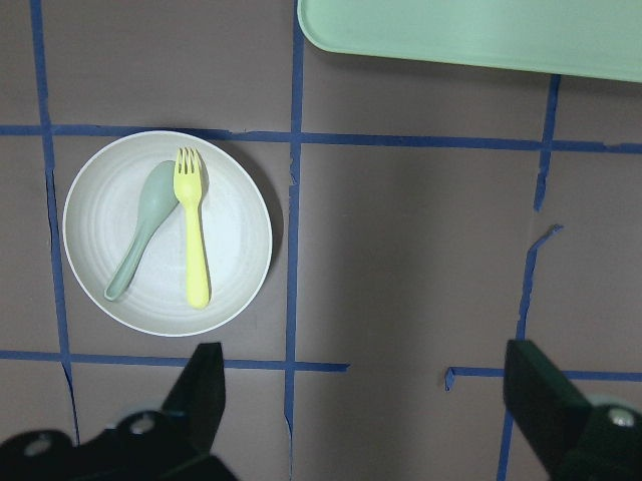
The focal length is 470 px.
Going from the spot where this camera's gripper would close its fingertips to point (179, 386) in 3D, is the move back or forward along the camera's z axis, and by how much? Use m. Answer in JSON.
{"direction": "back", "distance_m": 0.043}

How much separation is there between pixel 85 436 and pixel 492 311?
46.4 centimetres

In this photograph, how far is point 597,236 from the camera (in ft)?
1.534

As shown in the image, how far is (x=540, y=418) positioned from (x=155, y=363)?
18.20 inches

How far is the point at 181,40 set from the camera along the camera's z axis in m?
0.431

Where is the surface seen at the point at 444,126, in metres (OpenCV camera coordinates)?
(0.109, -0.106, 0.445)

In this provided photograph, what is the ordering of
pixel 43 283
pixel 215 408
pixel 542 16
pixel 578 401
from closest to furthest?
pixel 578 401 → pixel 215 408 → pixel 542 16 → pixel 43 283

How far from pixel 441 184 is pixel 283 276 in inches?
7.19

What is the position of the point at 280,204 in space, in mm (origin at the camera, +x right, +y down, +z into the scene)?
(-49, -34, 466)

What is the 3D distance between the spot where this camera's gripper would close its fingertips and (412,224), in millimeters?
320

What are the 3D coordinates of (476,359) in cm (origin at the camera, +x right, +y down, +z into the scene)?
(15.6, 12.8, 49.7)

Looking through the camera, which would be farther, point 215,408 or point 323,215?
point 323,215

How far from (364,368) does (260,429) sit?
136mm

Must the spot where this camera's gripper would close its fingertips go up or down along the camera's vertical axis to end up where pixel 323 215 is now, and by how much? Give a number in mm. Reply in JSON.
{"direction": "up", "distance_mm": 61}

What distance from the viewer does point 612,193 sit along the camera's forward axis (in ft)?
1.502

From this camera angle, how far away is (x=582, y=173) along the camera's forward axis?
1.489 ft

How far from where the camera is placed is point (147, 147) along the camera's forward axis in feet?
1.435

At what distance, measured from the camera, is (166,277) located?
0.479 meters

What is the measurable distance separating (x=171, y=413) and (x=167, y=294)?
1.296ft

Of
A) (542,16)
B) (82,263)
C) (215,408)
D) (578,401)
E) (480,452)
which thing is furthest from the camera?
(480,452)

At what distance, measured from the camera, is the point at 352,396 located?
507mm

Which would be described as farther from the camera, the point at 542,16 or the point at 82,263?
the point at 82,263

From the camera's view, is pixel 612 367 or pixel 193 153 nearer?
pixel 193 153

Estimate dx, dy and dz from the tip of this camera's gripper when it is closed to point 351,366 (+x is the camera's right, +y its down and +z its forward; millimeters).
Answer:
(12, 97, 341)

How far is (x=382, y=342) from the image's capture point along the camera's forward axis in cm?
49.3

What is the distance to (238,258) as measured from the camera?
473 mm
